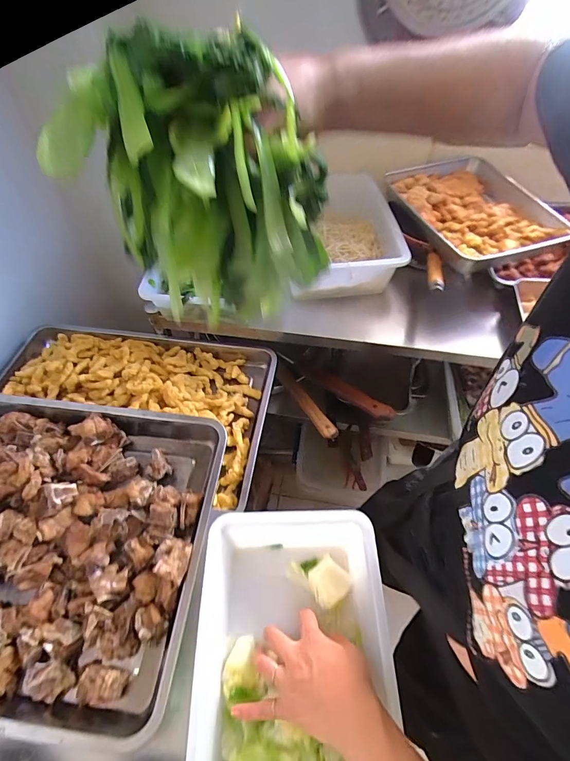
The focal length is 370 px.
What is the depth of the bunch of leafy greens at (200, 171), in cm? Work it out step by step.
Edge pixels: (108, 35), (322, 272)
Physical size ≈ 22.9 cm
Size in the image = √((322 − 108)² + (272 − 35)²) = 319 px
Depth = focal length × physical size ÷ size in the image = 370 × 22.9 ÷ 319 = 26.6 cm
